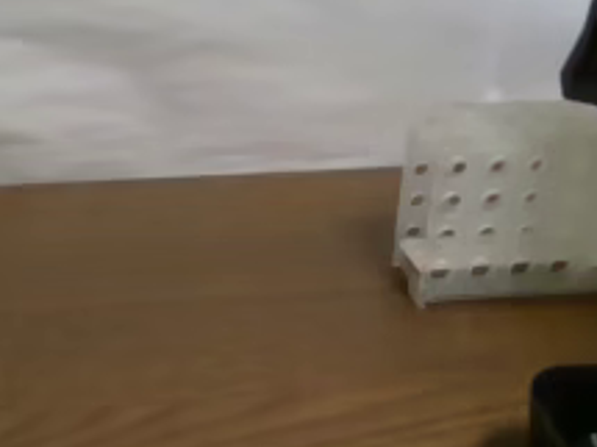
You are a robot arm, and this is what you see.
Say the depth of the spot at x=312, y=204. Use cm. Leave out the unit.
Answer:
60.8
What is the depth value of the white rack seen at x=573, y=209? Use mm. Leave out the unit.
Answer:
495
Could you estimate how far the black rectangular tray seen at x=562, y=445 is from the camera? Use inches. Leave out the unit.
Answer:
13.1
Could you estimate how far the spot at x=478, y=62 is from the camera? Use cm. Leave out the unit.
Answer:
65.5
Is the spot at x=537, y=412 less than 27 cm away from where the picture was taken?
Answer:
No
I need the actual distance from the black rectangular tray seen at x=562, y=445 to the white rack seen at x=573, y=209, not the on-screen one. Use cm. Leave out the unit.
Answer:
18.9
